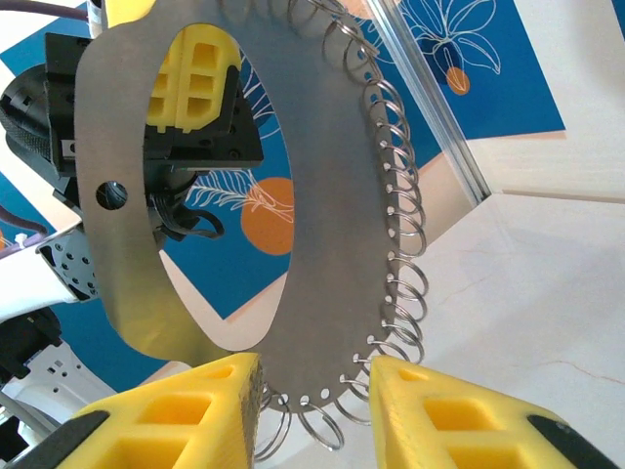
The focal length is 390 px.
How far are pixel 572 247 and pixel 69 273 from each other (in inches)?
25.80

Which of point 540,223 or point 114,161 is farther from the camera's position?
point 540,223

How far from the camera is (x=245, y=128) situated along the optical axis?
215 millimetres

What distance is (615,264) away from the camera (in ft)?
1.67

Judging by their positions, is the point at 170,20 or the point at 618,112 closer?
the point at 170,20

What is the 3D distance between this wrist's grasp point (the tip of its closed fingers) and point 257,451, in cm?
61.1

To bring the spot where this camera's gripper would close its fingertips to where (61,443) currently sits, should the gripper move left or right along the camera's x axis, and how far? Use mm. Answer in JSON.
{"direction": "left", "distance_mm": 38}

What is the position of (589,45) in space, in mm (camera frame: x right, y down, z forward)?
(374, -254, 511)

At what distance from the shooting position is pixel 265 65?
0.14 m

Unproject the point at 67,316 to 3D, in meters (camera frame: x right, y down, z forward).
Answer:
(-0.464, 0.156, 0.727)

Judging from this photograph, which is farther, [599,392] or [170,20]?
[599,392]

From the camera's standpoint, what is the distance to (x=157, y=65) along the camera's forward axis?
5.06 inches

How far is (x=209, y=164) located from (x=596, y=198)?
2.325 feet

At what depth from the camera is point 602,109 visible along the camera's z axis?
1.801 feet

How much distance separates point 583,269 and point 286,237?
1.705ft

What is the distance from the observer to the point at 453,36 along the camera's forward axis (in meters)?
0.70

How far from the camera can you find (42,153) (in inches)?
10.19

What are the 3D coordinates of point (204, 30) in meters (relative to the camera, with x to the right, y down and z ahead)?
(-0.040, -0.076, 0.143)

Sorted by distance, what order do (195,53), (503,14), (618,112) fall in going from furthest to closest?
(503,14), (618,112), (195,53)

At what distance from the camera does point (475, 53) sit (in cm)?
68.1

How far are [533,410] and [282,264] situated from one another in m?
0.76

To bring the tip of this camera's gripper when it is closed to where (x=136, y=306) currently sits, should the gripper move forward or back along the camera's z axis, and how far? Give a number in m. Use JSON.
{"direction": "forward", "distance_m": 0.032}

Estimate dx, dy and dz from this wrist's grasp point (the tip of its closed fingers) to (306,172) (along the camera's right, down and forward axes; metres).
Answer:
(-0.003, -0.058, 0.057)

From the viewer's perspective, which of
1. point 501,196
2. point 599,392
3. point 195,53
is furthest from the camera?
point 501,196

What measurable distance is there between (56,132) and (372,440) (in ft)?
1.64

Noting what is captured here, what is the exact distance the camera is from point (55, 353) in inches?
17.70

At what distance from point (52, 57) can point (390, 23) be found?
29.47 inches
